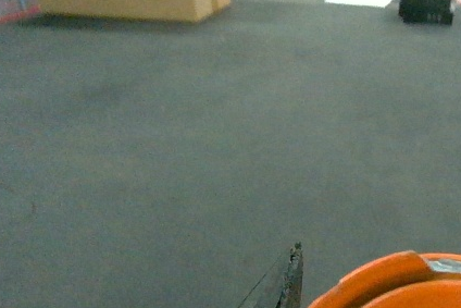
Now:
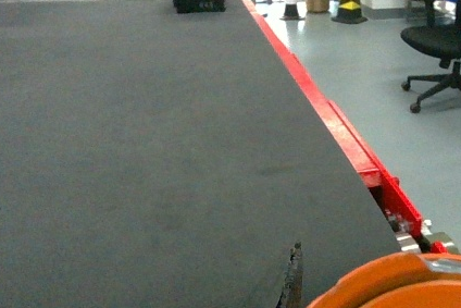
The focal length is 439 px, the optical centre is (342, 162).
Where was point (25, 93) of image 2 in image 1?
[275, 93]
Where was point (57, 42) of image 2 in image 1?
[297, 43]
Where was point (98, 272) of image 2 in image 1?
out of view
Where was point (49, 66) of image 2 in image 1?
[293, 68]
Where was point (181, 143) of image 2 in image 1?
[434, 182]
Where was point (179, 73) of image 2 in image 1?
[417, 93]
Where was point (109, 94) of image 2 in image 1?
[350, 106]
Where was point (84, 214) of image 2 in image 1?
[346, 255]
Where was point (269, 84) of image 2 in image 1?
out of view
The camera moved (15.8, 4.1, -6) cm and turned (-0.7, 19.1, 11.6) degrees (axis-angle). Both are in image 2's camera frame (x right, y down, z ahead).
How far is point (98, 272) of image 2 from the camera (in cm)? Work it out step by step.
Match in image 1: out of view, so can't triangulate
Depth ≈ 39.4 cm
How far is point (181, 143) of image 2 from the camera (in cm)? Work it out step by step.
Match in image 1: (434, 182)
Lens distortion: small
Corrected for the turn = (434, 182) rotated by (0.7, -19.1, -11.6) degrees = (289, 172)
Parallax in x = 289 - 181 = 108 px
Pixels from centre = 289 - 342 = -53 px
Depth = (focal length * move right - pixels from centre * move ahead) / parallax = (439 * 15.8 - (-53) * (-6)) / 108 = (6936.2 - 318) / 108 = 6618.2 / 108 = 61.3 cm
